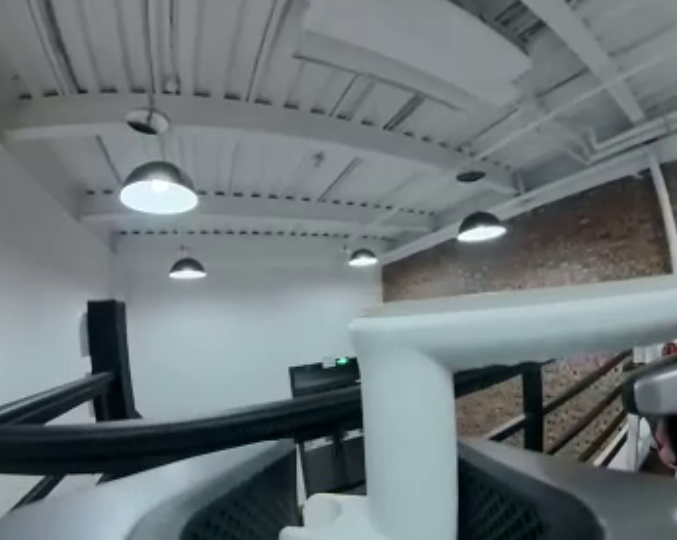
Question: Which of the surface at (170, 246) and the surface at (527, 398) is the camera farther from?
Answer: The surface at (170, 246)

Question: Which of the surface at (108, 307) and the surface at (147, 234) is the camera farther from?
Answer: The surface at (147, 234)

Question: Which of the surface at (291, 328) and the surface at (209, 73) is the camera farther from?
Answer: The surface at (291, 328)

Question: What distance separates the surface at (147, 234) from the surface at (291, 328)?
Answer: ~3.37 m

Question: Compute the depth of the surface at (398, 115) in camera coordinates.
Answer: ~2.76 m

